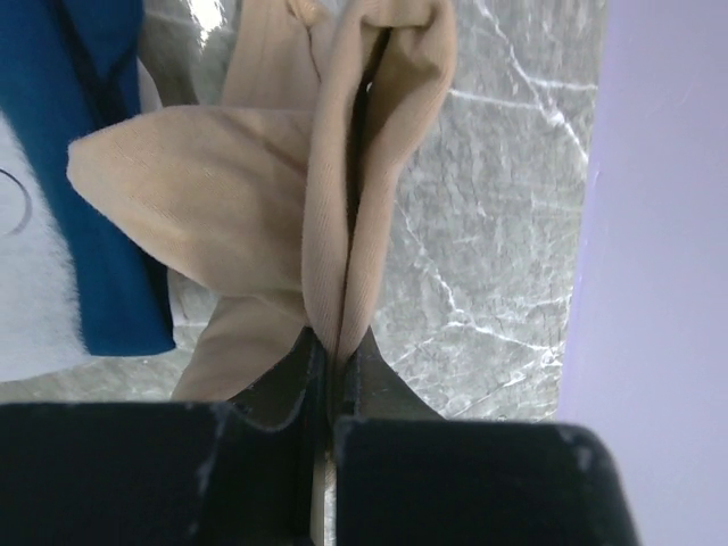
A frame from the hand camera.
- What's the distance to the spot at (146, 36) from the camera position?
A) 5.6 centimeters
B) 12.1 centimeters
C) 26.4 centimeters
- C
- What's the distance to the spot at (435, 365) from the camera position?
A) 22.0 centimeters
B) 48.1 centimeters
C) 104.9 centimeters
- B
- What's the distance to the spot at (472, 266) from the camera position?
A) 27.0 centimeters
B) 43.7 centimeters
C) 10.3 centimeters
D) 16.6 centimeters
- B
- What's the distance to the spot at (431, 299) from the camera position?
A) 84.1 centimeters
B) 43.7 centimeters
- B
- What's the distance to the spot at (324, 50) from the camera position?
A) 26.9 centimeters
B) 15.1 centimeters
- A
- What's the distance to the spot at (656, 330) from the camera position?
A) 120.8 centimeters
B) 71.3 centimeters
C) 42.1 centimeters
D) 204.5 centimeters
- C
